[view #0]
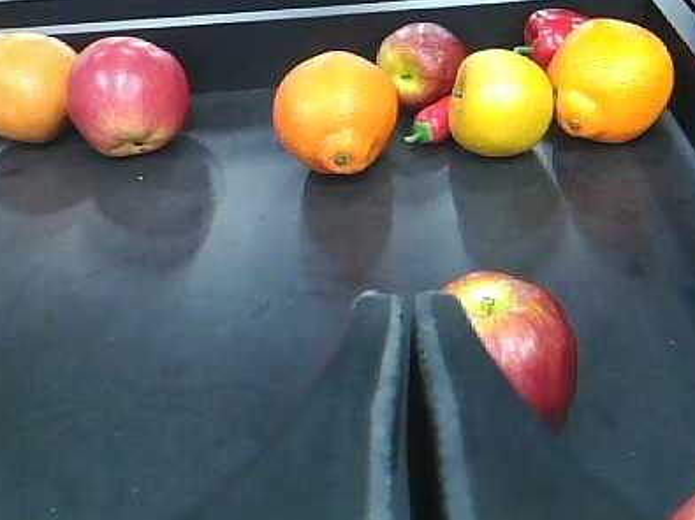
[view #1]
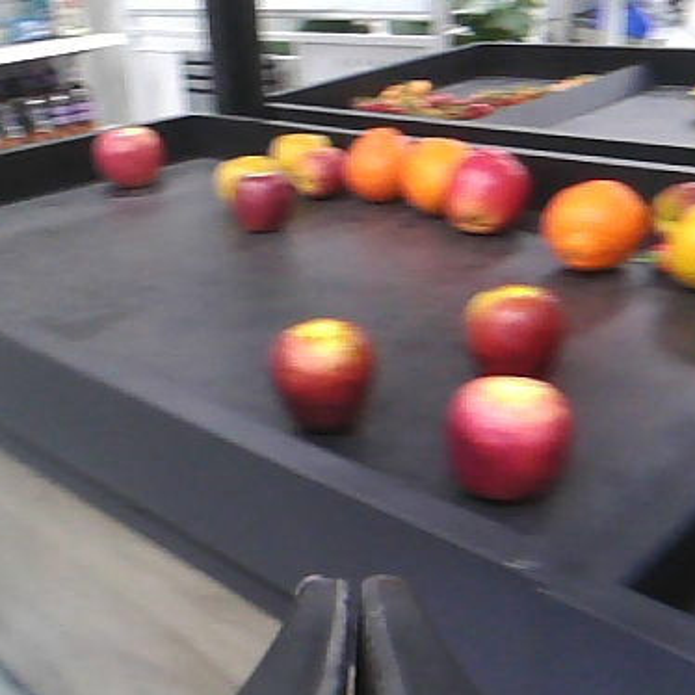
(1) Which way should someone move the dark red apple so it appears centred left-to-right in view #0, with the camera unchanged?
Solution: Left
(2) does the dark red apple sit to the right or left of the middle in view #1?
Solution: Right
